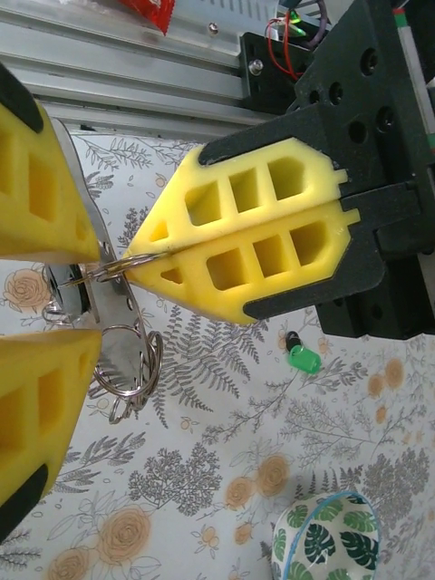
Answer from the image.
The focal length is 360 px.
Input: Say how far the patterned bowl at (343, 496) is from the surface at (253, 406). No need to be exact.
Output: 115 mm.
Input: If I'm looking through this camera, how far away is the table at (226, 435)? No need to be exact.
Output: 318 mm.
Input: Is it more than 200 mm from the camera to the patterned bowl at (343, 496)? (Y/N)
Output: Y.
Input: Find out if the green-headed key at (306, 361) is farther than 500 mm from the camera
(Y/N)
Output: N.
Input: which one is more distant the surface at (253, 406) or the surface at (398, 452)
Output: The surface at (398, 452).
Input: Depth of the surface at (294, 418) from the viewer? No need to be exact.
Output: 362 mm.
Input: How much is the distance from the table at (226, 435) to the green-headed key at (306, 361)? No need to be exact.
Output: 112 mm.
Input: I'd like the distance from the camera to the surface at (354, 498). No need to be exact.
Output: 332 mm.
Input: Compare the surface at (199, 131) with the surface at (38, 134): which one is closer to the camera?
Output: The surface at (38, 134).
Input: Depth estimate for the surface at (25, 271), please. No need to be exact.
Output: 240 mm.
